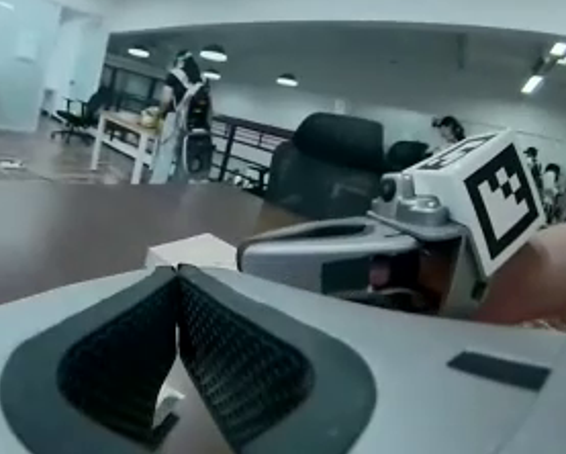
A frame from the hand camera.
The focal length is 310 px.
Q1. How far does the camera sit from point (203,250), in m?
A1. ~0.605 m.

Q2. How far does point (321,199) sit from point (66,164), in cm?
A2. ~320.0 cm.

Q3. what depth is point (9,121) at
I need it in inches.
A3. ~130.3 in.

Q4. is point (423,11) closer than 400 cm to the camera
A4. Yes.

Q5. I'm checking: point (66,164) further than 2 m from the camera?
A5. Yes.

